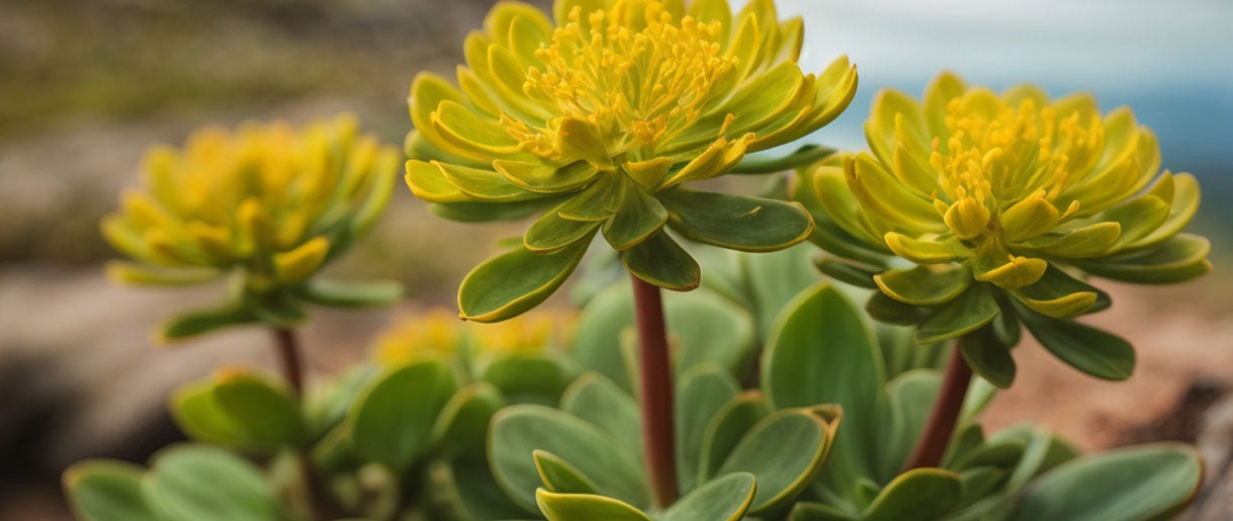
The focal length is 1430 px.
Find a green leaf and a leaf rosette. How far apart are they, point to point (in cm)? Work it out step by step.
Green leaf: pixel (829, 376), depth ≈ 22.4 cm
Leaf rosette: pixel (1003, 218), depth ≈ 18.4 cm
Difference across the image ≈ 2.9 cm
Depth difference = 22.4 − 18.4 = 4.0 cm
Straight-line distance = √(difference across the image² + depth difference²) = √(2.9² + 4.0²) = 4.9 cm
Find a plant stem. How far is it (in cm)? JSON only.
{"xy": [654, 393], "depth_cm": 21.1}
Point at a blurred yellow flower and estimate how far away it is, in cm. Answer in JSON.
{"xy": [254, 213], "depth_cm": 23.7}
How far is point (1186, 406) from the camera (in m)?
0.30
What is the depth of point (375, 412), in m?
0.25
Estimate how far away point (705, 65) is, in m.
0.18
